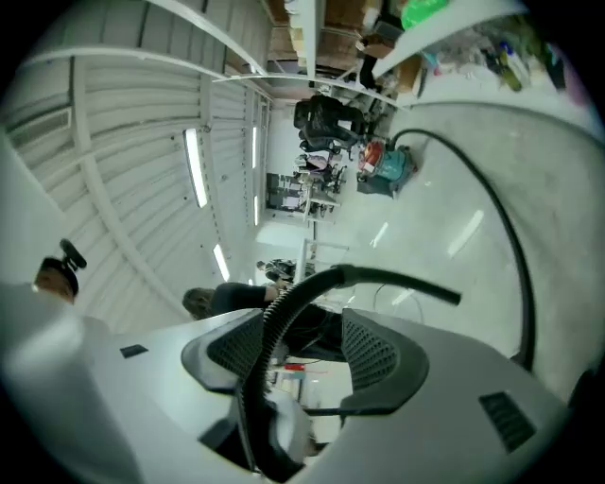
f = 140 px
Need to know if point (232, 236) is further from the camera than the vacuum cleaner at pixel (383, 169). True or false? True
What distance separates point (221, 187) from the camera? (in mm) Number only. 3149
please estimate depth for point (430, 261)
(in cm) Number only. 76.5
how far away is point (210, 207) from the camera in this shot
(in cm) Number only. 289.6
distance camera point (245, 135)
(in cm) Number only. 353.1
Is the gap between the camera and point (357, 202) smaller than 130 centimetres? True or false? False
